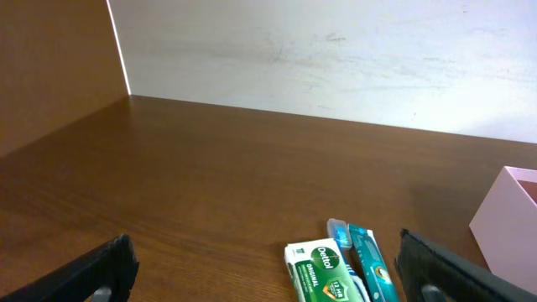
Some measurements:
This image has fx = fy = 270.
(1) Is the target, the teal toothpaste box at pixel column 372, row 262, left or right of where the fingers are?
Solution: right
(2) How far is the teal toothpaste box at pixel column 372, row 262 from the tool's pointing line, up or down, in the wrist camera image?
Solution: 5.8 in down
